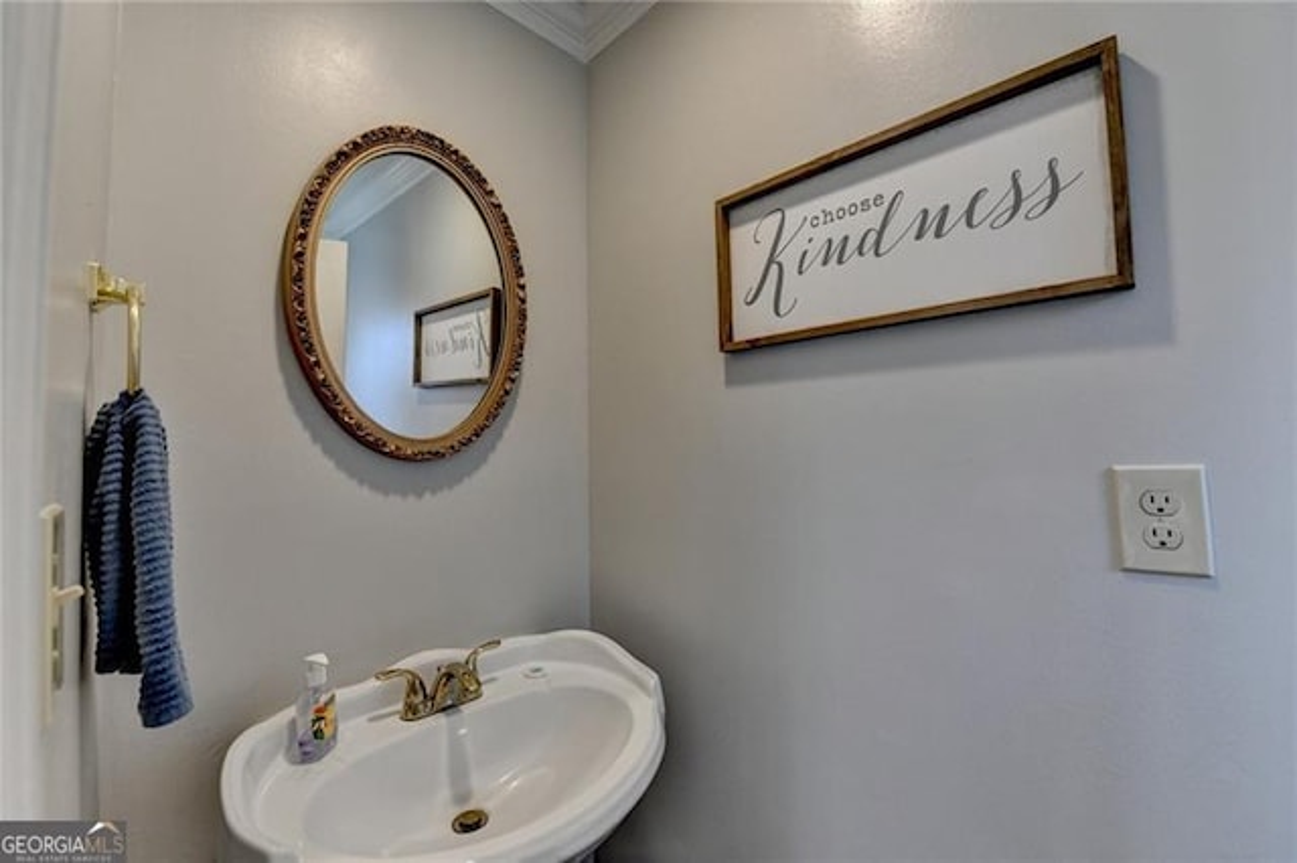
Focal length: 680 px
Give me the depth of the soap dispenser. Tell me briefly. Answer: Estimated at 0.920 m.
Roughly how far is the soap dispenser at pixel 317,712 from the white outlet cover plate at pixel 1182,519 in the actual scene? Tell me briefly. Answer: About 1.069 m, straight-line.
Determine whether the gold ornate mirror frame is narrower than 0.2 m. Yes or no? Answer: no
How much is the distance from the framed sign at pixel 939,215 to the gold ornate mirror frame at pixel 311,312? Tell me briefly. Answer: 0.879 m or so.
Quick one: the framed sign at pixel 939,215 or the white outlet cover plate, which is farther out from the camera? Tell me briefly. Answer: The framed sign, by depth.
wondering how long the soap dispenser is
Tell me briefly. Answer: Best guess, 0.145 m.
The navy blue towel or the gold ornate mirror frame, farther from camera? Tell me briefly. Answer: The gold ornate mirror frame is deeper.
